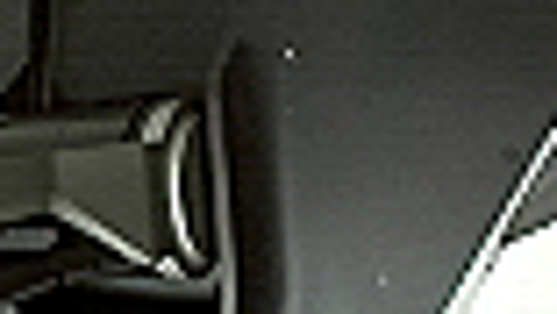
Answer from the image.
Give me the depth of the point at (x=432, y=189). In m, please. Answer: 0.438 m
Tell me the distance between the camera and the point at (x=196, y=196). In m, please. Answer: 0.420 m
From the camera, how far is the point at (x=167, y=267)? In m, please. Answer: 0.410 m
Please tell me the depth of the point at (x=317, y=196) as seen from the camera. In m, please. Answer: 0.452 m
